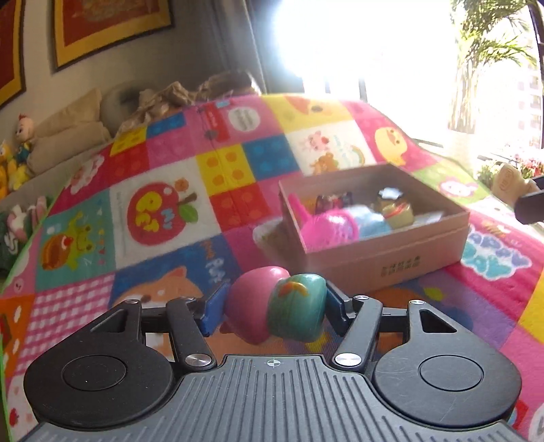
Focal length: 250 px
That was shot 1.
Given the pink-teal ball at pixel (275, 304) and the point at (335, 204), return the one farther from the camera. the point at (335, 204)
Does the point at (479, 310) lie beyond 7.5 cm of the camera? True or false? true
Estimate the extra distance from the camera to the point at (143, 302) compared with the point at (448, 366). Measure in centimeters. about 24.6 cm
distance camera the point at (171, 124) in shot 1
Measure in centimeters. about 54.3 cm
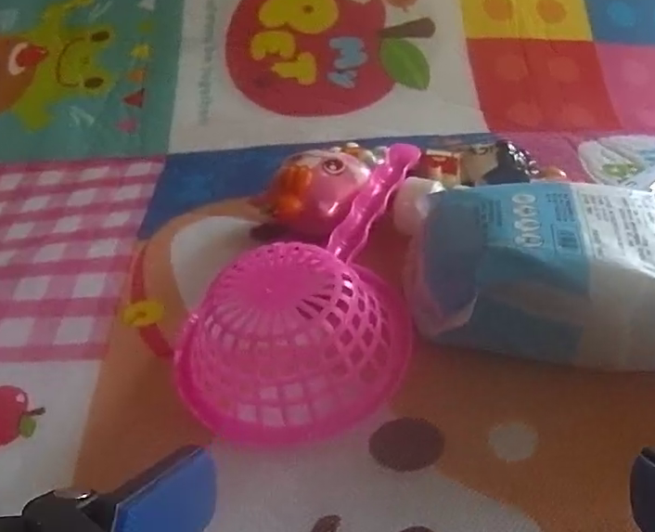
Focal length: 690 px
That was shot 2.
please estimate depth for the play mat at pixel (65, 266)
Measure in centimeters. about 31.2 cm
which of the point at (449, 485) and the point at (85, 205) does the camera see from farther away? the point at (85, 205)
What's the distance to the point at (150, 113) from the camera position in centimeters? about 43.9 cm
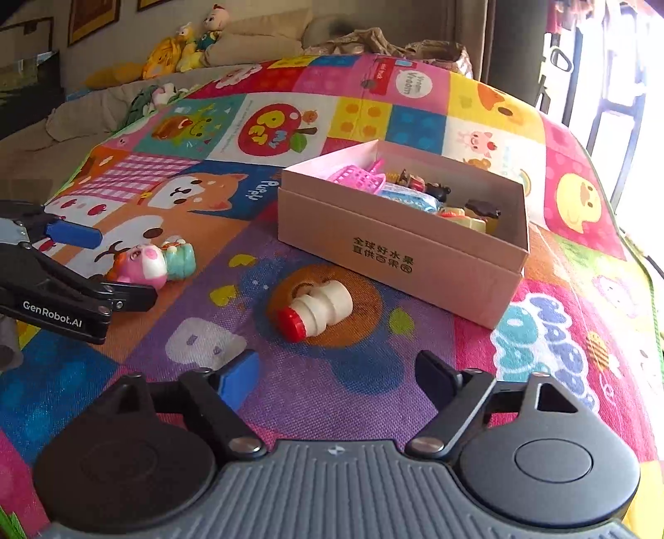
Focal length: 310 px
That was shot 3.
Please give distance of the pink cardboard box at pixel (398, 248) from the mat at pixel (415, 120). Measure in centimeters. about 39.2 cm
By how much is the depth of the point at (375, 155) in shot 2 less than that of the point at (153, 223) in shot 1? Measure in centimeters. 11.2 cm
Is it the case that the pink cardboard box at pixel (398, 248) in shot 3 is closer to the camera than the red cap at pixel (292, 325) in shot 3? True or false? false
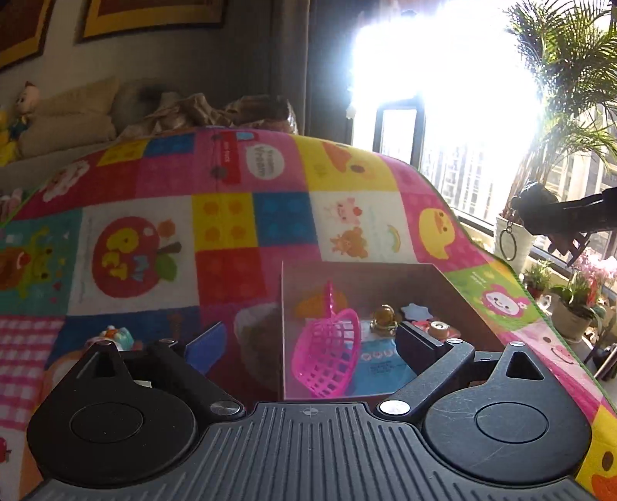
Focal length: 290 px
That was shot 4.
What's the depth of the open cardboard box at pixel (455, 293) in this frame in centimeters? about 29.7 cm
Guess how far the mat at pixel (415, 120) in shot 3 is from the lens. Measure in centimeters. about 49.0 cm
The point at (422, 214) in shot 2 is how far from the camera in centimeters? about 27.8 cm
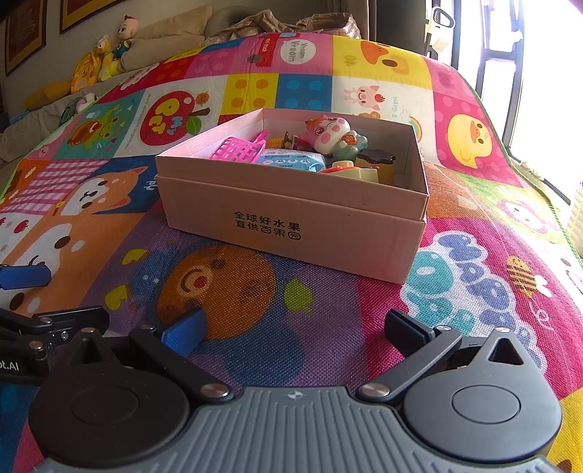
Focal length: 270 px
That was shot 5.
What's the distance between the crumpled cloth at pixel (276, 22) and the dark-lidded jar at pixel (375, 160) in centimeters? about 69.9 cm
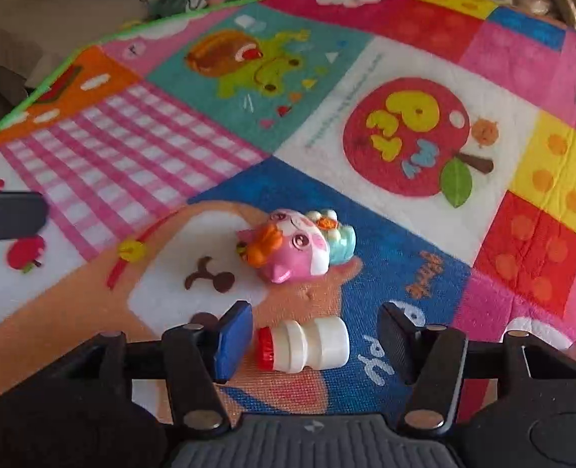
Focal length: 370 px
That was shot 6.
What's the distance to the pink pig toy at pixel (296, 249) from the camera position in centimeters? about 20.6 cm
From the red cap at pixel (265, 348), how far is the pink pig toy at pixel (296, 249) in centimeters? about 6.0 cm
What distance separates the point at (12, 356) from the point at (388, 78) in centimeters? about 39.7 cm
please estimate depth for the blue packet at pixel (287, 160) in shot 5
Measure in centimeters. about 23.0 cm
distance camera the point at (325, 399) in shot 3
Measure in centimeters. about 15.9 cm
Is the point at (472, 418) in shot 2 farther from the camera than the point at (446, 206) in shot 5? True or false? false
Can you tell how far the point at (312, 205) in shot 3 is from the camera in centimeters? about 24.1 cm
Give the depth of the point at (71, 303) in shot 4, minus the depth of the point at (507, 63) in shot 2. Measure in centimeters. -16.7 cm
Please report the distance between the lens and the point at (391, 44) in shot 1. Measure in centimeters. about 173.9 cm
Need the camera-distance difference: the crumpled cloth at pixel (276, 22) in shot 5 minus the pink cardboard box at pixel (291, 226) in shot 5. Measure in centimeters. about 42.3 cm
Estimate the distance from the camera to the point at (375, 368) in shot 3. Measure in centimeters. about 18.0 cm
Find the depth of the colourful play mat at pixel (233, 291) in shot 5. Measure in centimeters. about 17.4 cm
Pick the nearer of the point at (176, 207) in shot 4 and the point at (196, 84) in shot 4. the point at (176, 207) in shot 4
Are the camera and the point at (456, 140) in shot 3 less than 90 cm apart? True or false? true
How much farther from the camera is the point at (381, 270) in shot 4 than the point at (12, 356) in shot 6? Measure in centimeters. 19.9 cm
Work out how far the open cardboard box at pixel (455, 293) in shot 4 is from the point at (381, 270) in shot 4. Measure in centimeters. about 9.8 cm
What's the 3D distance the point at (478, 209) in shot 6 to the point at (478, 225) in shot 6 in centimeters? about 1.5 cm
